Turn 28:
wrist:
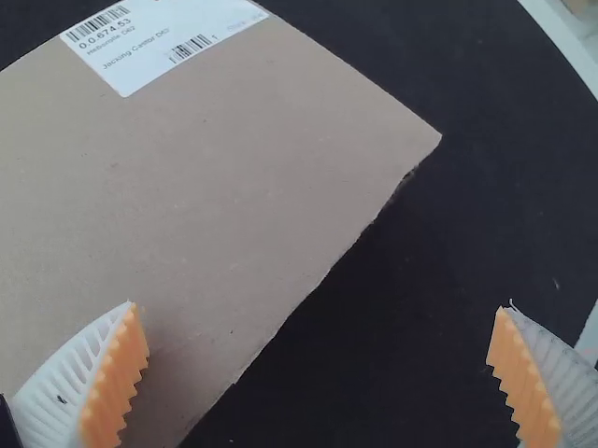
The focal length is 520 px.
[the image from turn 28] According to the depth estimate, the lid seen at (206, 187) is 18.0 cm from the camera.
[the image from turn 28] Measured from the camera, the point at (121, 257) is 15.8 cm away.
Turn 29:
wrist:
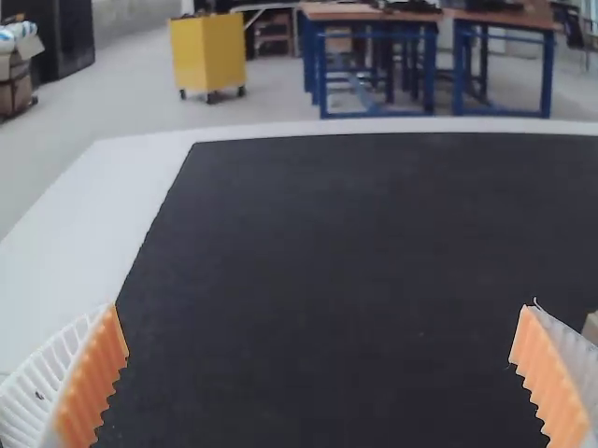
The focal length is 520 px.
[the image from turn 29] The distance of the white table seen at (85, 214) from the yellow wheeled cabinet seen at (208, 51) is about 419.1 cm.
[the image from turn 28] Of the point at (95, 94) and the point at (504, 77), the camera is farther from the point at (504, 77).
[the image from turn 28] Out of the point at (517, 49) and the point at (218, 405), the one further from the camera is the point at (517, 49).
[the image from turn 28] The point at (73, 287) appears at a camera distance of 14.8 cm.
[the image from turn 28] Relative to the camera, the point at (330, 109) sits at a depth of 21.7 cm.
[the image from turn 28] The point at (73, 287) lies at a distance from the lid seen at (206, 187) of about 6.1 cm.
